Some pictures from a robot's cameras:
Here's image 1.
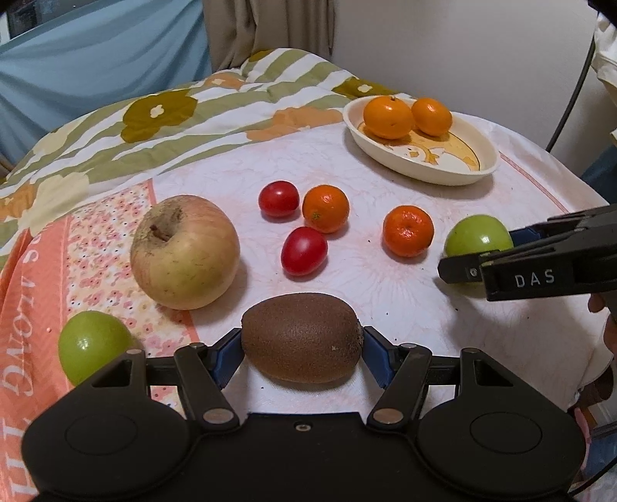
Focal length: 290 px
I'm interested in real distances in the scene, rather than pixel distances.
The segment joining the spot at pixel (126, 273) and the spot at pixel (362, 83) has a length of 100.2 cm.
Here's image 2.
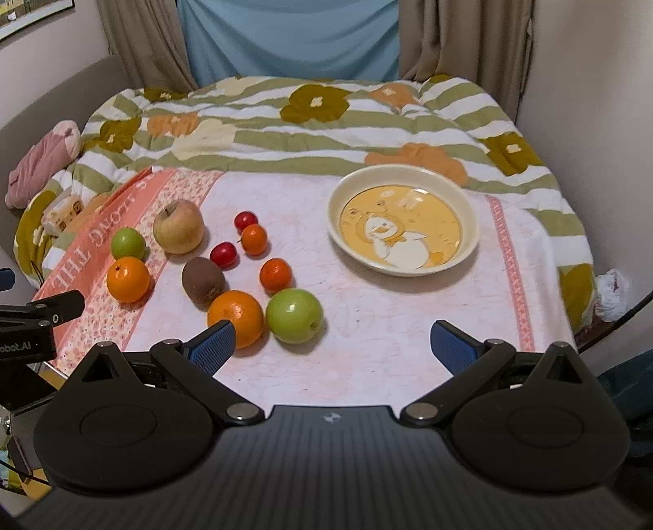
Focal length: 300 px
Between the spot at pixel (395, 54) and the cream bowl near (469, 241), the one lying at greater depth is the spot at pixel (395, 54).
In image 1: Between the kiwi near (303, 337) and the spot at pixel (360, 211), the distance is 14.9 cm.
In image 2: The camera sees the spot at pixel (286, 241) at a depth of 38.9 cm.
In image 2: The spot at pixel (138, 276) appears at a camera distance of 31.7 cm.
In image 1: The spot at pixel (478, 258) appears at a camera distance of 14.0 cm.
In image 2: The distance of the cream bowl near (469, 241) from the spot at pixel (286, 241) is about 22.9 cm.
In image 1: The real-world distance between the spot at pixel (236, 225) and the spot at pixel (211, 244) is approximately 8.4 cm.
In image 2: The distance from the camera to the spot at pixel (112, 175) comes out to 85.7 cm.
